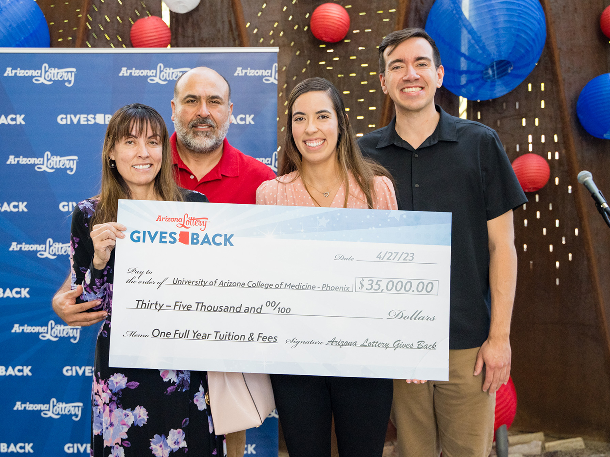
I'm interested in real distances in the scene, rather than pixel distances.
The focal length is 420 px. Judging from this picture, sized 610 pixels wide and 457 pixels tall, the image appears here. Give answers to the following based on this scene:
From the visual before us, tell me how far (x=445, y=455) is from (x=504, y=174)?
3.79 ft

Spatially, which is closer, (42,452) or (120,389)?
(120,389)

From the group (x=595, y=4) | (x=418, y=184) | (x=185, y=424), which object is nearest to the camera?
(x=185, y=424)

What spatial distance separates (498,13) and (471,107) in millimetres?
783

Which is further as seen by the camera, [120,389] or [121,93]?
[121,93]

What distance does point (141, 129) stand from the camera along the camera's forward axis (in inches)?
56.7

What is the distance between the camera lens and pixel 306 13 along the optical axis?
10.5 feet

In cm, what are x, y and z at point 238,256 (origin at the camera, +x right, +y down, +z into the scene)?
(-23, 10, 143)

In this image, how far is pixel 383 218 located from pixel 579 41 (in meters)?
2.69

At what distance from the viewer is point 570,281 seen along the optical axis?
3075mm

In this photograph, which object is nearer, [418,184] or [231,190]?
[418,184]

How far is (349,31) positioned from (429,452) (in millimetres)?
2804

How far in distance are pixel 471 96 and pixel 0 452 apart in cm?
350

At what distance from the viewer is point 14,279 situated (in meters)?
2.33

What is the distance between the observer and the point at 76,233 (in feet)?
4.74

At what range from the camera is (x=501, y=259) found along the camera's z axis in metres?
1.62

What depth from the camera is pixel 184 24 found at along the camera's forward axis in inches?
127

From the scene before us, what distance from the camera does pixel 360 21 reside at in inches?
125

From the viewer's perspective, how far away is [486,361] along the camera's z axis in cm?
162

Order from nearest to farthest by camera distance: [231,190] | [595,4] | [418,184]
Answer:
1. [418,184]
2. [231,190]
3. [595,4]

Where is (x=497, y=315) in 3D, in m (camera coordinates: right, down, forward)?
(0.72, 0.33, 1.60)

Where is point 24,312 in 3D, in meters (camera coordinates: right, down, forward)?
(-1.55, 0.47, 2.34)

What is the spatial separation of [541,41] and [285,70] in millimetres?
1702
